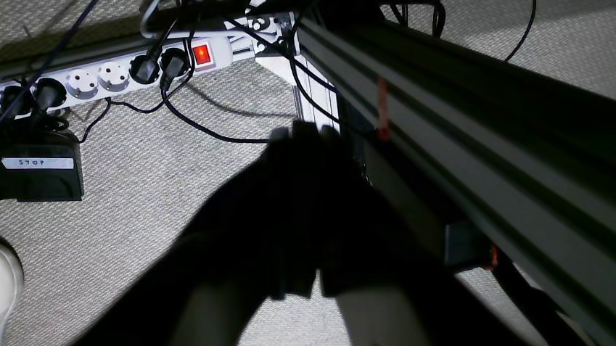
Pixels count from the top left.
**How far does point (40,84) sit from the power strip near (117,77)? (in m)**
approx. 0.095 m

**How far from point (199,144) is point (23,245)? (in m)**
approx. 0.342 m

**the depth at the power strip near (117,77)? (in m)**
approx. 0.508 m

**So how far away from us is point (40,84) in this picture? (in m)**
approx. 0.495 m

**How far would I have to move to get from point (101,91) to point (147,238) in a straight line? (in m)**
approx. 0.274 m

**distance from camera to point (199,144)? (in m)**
approx. 0.610 m

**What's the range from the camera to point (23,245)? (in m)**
approx. 0.637 m

